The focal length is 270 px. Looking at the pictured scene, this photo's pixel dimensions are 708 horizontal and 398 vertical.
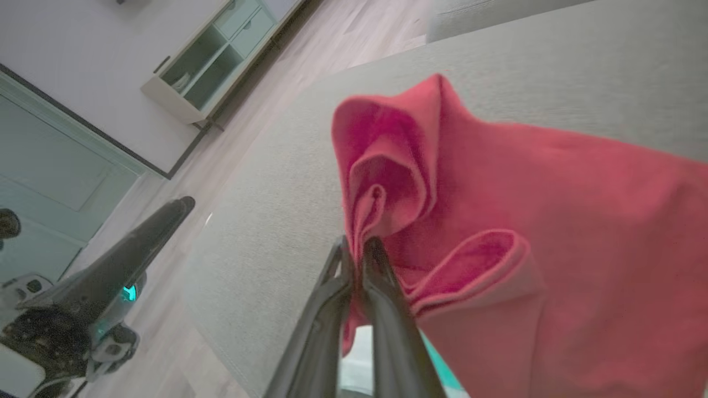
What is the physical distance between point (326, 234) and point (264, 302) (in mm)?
100

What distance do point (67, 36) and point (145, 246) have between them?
227.3 centimetres

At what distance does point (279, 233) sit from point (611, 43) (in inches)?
13.79

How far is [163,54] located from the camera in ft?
5.96

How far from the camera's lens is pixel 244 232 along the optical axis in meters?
0.37

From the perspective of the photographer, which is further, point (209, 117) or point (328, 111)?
point (209, 117)

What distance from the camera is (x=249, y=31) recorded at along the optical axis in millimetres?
2021

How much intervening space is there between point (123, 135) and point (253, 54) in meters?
1.09

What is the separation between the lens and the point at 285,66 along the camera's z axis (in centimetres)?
198.6

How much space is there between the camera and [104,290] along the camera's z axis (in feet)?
0.48

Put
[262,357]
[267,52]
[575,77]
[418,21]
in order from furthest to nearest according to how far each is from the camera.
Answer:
[267,52] > [418,21] > [262,357] > [575,77]

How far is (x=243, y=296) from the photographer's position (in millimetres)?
314

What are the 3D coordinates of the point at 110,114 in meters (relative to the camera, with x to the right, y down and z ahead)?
(-1.584, -0.695, 1.713)

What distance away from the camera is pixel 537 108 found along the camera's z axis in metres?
0.21

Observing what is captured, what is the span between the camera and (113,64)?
5.436 feet

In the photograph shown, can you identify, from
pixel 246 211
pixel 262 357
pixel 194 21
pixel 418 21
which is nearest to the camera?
pixel 262 357

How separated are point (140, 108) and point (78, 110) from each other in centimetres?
34.4

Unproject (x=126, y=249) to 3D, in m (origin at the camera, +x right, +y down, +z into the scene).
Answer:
(-0.130, 0.016, 0.152)

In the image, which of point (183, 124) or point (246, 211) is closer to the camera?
point (246, 211)

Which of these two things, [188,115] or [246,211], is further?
[188,115]

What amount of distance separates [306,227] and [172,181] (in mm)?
2224

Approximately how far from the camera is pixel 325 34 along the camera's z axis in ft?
6.17

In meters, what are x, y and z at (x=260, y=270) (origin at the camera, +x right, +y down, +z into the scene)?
(-0.109, 0.057, 0.314)
